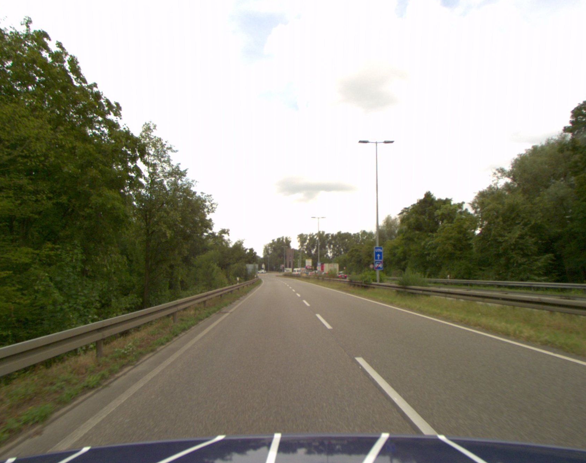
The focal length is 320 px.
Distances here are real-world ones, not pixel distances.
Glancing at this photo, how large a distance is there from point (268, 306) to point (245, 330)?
6.33 metres

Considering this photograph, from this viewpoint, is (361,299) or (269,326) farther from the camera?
(361,299)

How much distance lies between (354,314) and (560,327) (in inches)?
229

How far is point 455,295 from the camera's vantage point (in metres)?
11.3

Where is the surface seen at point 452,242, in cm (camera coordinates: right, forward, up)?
(2074, 4288, -172)

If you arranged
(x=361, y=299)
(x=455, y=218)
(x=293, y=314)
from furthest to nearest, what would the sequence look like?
(x=455, y=218) > (x=361, y=299) > (x=293, y=314)

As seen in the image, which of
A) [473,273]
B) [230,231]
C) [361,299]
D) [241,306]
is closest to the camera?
[241,306]

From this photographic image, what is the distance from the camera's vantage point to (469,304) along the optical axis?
34.9ft

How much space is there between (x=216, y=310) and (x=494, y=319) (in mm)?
9773

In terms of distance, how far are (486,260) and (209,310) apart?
39969 mm

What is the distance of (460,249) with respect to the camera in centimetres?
4350

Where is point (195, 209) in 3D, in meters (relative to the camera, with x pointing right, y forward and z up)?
(-5.44, 17.70, 1.13)

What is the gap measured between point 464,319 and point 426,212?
49.2 meters

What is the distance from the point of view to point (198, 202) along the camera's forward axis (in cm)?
1895

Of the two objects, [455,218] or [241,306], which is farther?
[455,218]

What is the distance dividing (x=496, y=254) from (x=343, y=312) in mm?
28708

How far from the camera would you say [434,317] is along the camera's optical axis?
10.2 metres

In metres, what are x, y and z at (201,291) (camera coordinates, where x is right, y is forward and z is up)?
(-7.31, 24.43, -4.78)

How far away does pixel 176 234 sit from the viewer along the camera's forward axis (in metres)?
16.5

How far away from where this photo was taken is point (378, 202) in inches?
860

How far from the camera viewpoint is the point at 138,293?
17384mm

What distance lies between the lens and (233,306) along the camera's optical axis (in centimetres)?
1578

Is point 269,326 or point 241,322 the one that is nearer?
point 269,326
